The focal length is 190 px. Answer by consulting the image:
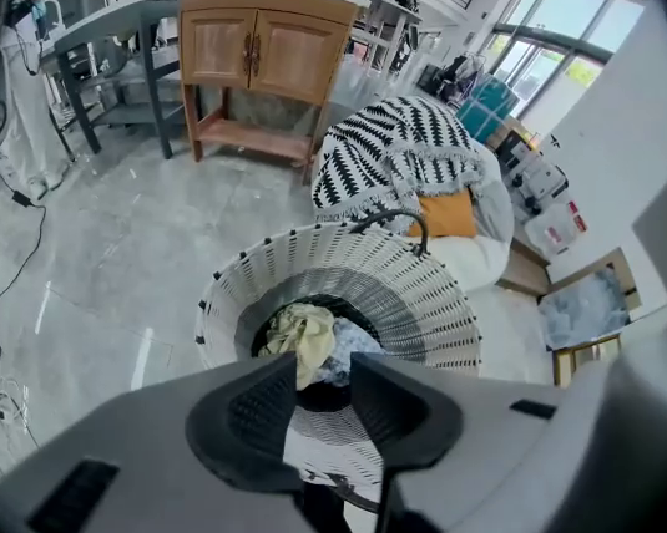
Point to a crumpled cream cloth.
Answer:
[302, 331]

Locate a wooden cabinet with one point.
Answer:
[256, 54]

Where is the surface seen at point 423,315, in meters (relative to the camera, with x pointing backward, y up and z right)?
(-0.405, -0.113, 0.206)

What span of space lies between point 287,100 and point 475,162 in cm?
95.7

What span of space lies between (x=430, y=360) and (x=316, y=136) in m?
0.901

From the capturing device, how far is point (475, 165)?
1.902ft

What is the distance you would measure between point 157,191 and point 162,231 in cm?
25.0

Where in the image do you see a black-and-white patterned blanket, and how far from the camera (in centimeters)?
[394,158], 55.6 centimeters

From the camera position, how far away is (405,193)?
56.4 centimetres

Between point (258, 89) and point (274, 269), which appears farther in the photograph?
point (258, 89)

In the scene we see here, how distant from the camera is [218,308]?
22.3cm

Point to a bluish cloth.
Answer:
(348,340)

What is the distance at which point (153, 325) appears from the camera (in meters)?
0.455

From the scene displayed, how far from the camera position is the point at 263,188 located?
799 mm

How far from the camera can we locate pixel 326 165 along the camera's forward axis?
0.617 m

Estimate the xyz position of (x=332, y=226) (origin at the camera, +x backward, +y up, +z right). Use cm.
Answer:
(-27.9, 6.1, -0.2)

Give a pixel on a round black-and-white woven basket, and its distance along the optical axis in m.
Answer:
(424,290), 0.380 m

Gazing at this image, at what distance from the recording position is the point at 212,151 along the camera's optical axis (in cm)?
80.4

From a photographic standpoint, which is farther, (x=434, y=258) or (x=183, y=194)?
(x=183, y=194)

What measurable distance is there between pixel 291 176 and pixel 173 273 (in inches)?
27.26

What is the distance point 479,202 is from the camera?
64.6 cm

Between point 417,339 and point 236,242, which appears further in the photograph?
point 236,242
